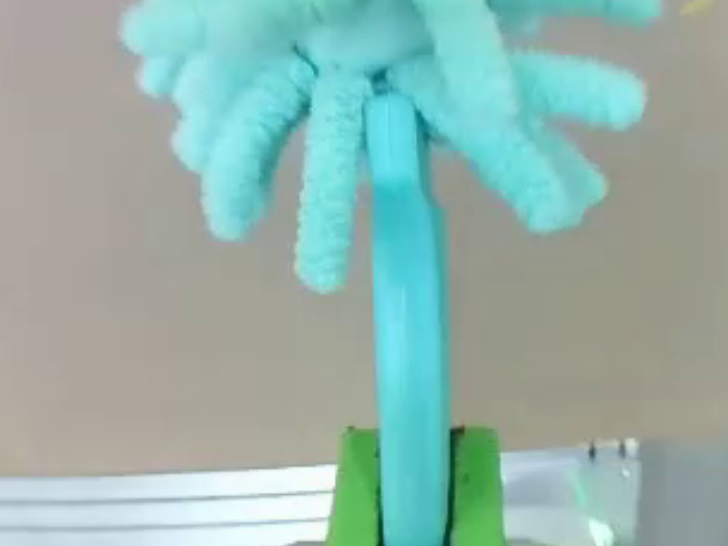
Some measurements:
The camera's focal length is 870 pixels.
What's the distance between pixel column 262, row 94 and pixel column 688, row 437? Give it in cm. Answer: Somewhere around 58.8 cm.
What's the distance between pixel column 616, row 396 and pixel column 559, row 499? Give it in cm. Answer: Somewhere around 20.6 cm.
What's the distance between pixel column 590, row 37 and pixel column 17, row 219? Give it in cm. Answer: Somewhere around 39.9 cm.
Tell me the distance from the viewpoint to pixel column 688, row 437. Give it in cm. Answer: Its depth is about 62.4 cm.
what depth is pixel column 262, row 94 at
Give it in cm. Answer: It's about 12.0 cm away.
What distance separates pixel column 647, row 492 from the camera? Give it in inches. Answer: Around 64.3 in.
